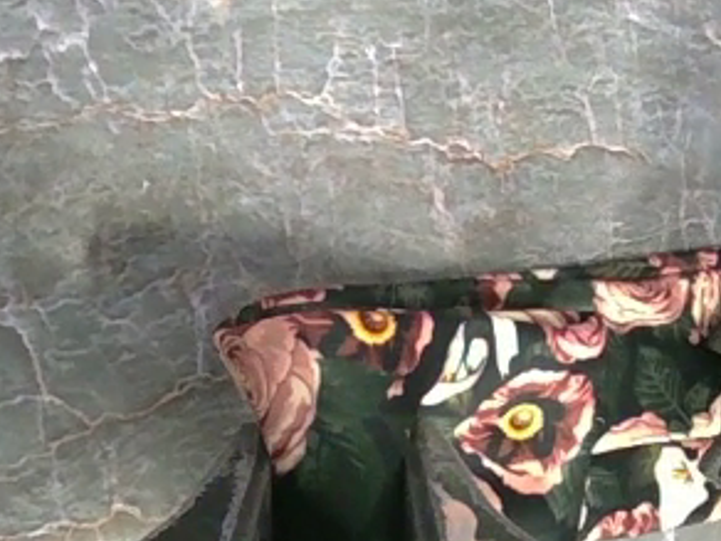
How far away from the viewer does the spot at (x=537, y=453) sit?
15.9 centimeters
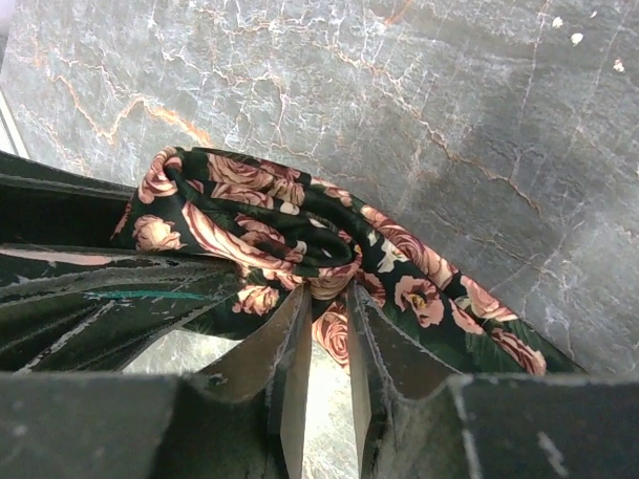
How far away from the viewer does the spot at (x=615, y=46) sit?
11.3 centimeters
